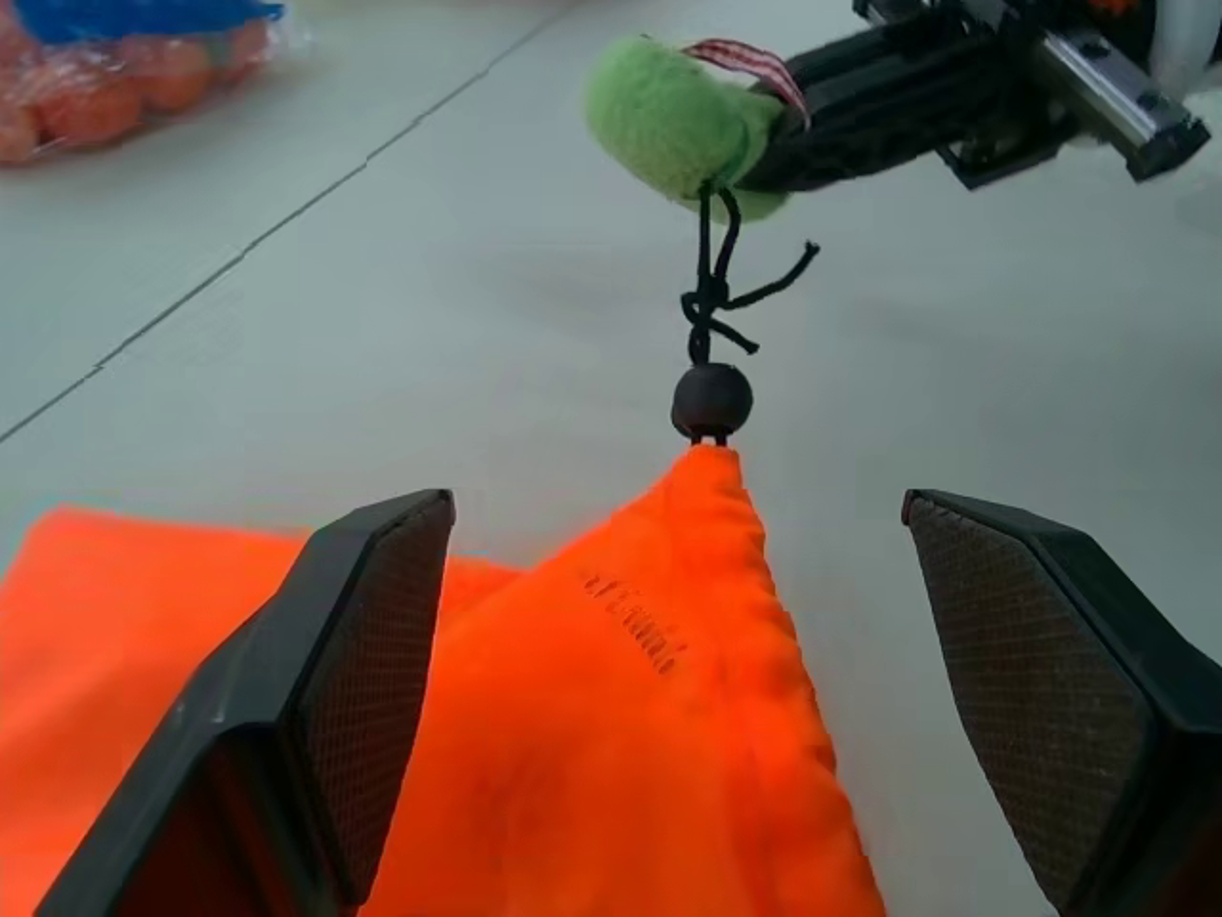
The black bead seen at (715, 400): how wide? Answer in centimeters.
~1.6 centimeters

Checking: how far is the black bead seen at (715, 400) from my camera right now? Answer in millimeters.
~156 millimeters

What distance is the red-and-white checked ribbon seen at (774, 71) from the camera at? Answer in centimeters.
~17.8 centimeters

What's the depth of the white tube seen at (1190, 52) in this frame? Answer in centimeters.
~17.6 centimeters

